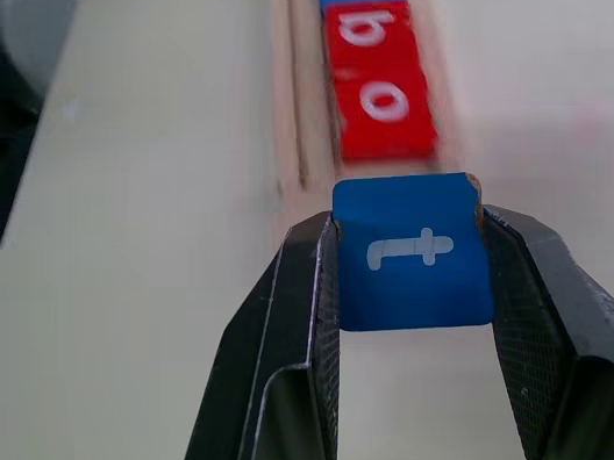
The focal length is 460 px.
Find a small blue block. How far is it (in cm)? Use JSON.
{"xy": [412, 252], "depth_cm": 9.6}
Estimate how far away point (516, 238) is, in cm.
7.9
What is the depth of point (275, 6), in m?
0.168
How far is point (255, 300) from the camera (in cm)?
6.7
